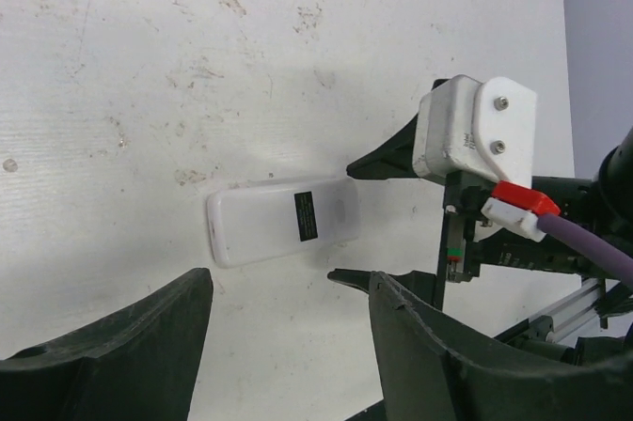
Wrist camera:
From where the picture was taken, the remote control @ <280, 223> is about 30 centimetres away.
The remote control @ <280, 223> is approximately 6 centimetres in width.
